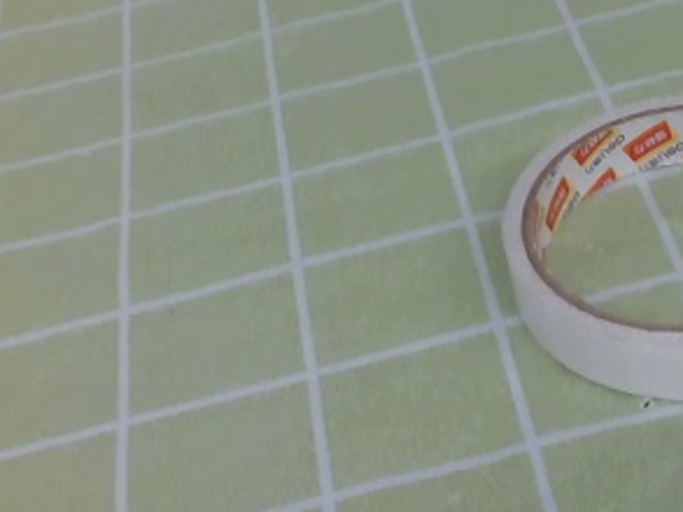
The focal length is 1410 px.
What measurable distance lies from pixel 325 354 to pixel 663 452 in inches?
3.52

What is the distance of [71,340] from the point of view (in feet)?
1.246

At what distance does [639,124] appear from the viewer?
368 millimetres

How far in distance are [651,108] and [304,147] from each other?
0.349 feet

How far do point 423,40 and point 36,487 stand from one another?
0.187m

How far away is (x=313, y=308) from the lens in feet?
1.203

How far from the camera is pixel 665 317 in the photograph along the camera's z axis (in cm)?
33.5

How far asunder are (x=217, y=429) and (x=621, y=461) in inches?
3.82

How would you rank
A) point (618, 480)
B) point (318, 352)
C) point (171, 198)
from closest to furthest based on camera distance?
1. point (618, 480)
2. point (318, 352)
3. point (171, 198)

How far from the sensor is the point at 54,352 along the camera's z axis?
378mm

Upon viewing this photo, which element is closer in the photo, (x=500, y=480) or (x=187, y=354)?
(x=500, y=480)

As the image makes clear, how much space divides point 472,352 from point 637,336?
0.046m

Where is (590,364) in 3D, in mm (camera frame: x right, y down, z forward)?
(57, 25, 323)

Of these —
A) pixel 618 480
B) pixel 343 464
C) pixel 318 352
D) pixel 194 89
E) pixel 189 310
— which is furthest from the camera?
pixel 194 89

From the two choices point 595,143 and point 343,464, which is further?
point 595,143

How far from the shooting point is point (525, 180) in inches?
14.12

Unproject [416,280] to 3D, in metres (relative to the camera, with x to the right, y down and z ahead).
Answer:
(0.019, 0.006, 0.366)

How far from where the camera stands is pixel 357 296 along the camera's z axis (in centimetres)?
36.6

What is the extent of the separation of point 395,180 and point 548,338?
86 mm

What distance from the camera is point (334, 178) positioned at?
0.405m

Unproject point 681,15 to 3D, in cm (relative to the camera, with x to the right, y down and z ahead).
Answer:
(10.4, -7.4, 42.5)

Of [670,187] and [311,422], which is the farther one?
[670,187]

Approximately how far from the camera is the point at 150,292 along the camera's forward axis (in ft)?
1.268
